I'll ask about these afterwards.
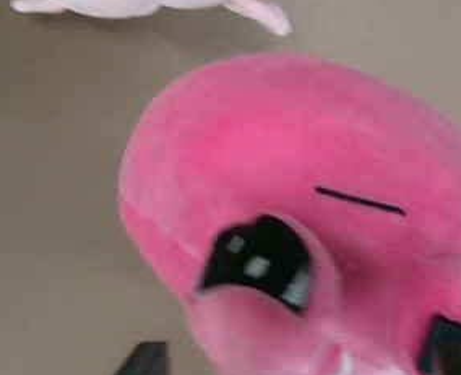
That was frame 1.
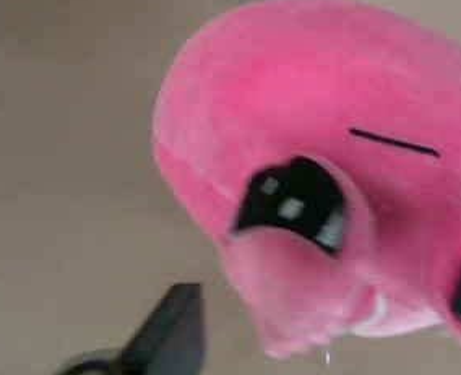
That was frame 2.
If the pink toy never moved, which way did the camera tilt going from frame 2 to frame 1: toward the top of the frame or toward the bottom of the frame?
toward the top of the frame

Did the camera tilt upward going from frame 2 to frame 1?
yes

